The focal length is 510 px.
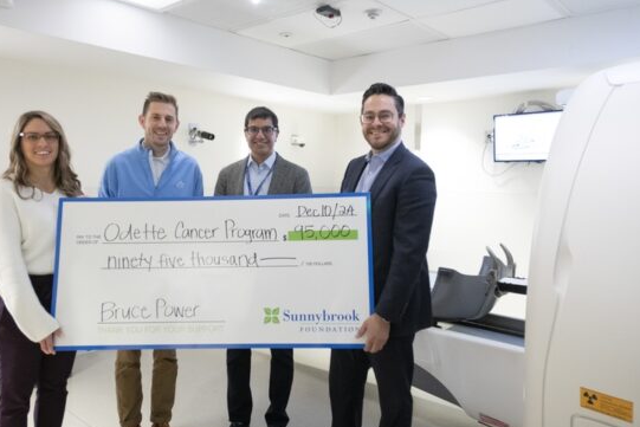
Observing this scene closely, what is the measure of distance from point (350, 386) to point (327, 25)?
3076 millimetres

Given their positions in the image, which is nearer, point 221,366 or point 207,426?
point 207,426

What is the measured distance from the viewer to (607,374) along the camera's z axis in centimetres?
140

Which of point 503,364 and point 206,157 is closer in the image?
point 503,364

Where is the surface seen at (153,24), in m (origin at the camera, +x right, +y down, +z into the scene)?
(-1.23, -1.39, 3.84)

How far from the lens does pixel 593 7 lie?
3.76 meters

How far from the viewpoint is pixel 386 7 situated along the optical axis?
3.83m

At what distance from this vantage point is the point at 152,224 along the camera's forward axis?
1.91 m

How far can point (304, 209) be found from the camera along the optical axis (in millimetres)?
1862

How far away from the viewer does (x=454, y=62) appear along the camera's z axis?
14.9 feet

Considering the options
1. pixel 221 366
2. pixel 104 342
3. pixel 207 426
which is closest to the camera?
pixel 104 342

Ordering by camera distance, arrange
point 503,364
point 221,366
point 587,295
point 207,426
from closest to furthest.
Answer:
point 587,295 < point 503,364 < point 207,426 < point 221,366

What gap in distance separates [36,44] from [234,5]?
1.35 metres

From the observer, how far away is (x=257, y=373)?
3.60 m

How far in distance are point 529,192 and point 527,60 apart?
145cm

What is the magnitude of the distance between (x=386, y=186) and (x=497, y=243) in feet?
12.7

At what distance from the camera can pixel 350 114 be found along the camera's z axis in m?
6.56

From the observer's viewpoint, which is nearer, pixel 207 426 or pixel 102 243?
pixel 102 243

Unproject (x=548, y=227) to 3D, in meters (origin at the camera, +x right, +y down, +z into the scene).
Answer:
(0.69, 0.04, 1.54)

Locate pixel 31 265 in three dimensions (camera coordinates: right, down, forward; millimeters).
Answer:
(-1060, 192, 1849)

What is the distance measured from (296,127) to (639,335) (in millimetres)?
5110

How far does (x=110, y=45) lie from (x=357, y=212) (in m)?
2.63

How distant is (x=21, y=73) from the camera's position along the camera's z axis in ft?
12.5
